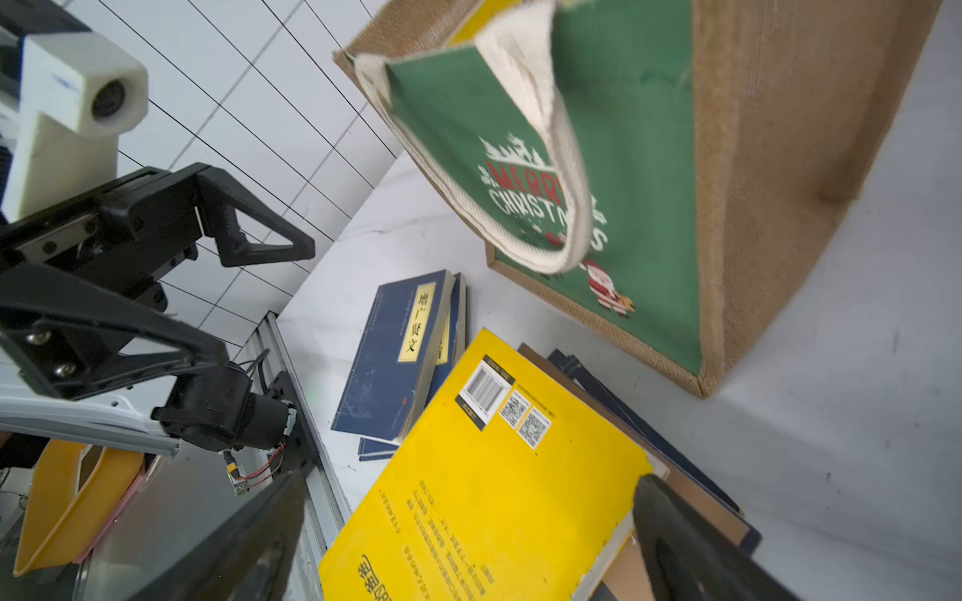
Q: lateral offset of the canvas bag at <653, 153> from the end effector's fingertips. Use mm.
right 68
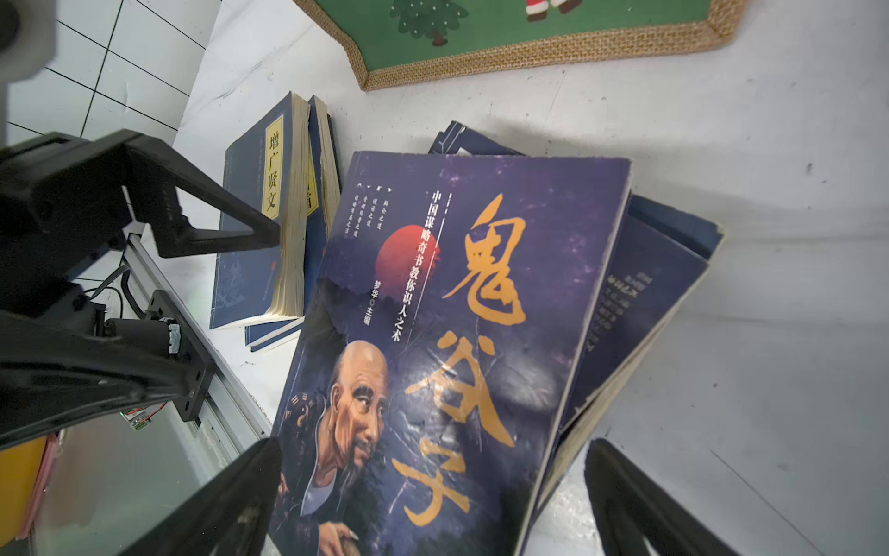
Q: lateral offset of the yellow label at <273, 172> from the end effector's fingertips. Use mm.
left 142
